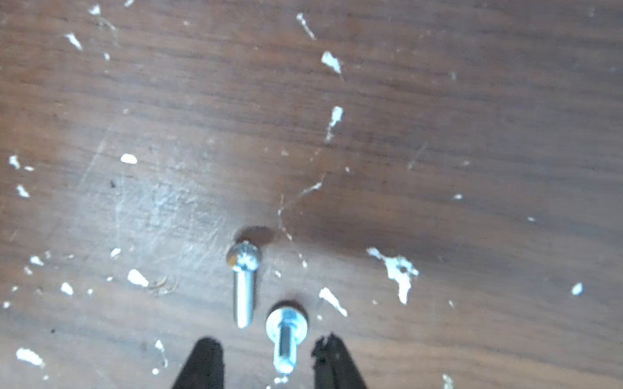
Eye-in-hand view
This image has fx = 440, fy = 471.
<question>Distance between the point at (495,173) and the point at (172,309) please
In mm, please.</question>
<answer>Around 97 mm.</answer>
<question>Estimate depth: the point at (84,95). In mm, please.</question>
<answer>Around 110 mm.</answer>
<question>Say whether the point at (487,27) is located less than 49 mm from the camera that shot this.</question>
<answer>No.</answer>
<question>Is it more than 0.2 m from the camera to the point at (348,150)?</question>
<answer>No.</answer>
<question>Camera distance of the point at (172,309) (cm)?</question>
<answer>Around 13.5 cm.</answer>
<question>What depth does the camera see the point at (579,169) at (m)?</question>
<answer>Around 0.123 m.</answer>
